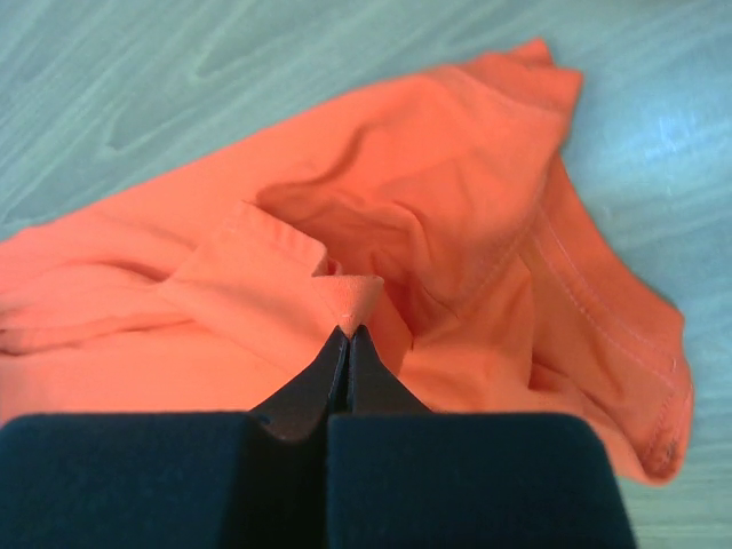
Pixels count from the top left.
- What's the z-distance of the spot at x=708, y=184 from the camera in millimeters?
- It's about 183 mm away.
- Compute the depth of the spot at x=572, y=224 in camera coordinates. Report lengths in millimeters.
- Approximately 206 mm.
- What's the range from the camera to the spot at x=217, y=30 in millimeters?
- The camera is 284 mm from the spot at x=217, y=30.
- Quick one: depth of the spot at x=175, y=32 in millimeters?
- I'd say 301 mm.
